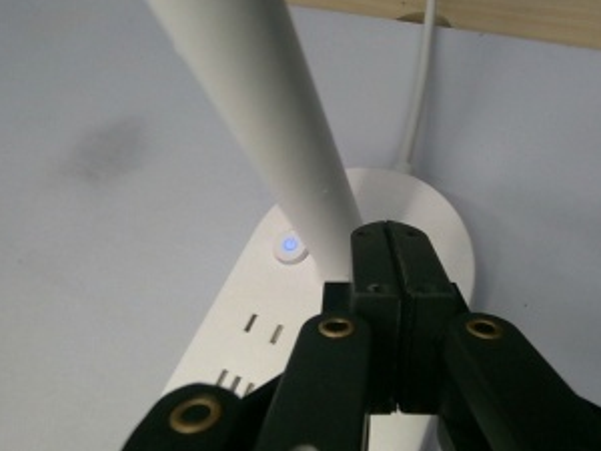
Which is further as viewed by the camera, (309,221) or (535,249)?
(535,249)

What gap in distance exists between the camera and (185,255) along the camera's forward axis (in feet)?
0.789

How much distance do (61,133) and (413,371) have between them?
0.327m

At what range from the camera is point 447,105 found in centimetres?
23.6

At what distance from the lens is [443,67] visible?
0.249 metres

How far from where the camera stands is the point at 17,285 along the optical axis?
0.876ft

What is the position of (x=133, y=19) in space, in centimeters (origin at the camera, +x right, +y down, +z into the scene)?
(-13.7, -17.1, 37.1)

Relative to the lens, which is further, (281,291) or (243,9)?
(281,291)

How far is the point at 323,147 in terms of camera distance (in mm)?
106

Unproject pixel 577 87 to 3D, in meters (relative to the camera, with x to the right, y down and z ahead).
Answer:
(0.145, -0.073, 0.214)

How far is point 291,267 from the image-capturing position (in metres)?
0.184

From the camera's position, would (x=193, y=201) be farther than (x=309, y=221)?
Yes

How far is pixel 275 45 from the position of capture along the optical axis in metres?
0.081

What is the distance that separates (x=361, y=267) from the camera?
0.082 meters

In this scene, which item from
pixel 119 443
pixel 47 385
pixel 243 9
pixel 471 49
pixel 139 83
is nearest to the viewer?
pixel 243 9

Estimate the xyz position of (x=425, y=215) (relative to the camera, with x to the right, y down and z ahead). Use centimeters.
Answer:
(5.2, -0.4, 17.7)

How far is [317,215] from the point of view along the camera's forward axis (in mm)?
111

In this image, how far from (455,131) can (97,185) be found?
0.725 ft

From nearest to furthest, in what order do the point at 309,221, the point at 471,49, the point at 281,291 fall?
the point at 309,221 → the point at 281,291 → the point at 471,49

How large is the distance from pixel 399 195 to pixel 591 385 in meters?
0.105

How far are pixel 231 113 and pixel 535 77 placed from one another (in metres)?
0.203
